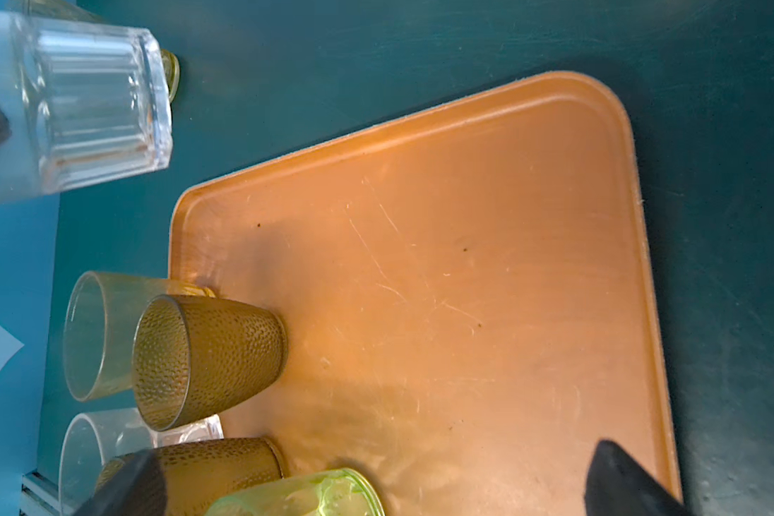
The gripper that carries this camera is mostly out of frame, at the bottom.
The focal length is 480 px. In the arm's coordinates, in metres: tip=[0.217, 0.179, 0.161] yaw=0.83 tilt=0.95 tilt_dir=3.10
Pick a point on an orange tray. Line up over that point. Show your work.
Orange tray: at (442, 242)
Spot straight below the gripper: (591, 380)
Offset right in the picture ~ -0.069 m
Offset up in the picture ~ 0.061 m
Picture right, in the arm's axes = (cos(yaw), sin(yaw)) = (cos(0.83), sin(0.83)) = (0.675, 0.738)
Picture up, in the arm's axes = (-sin(yaw), cos(yaw)) = (-0.738, 0.675)
Move = offset right * picture right + offset up * picture up = -0.069 * (0.675, 0.738) + 0.061 * (-0.738, 0.675) = (-0.092, -0.010) m
Target = tip + move = (0.217, 0.179) + (-0.092, -0.010) = (0.125, 0.169) m
Distance to move = sqrt((-0.092)**2 + (-0.010)**2) = 0.093 m
Lined up to begin with (within 0.02 m)? 0.093 >= 0.02, so no
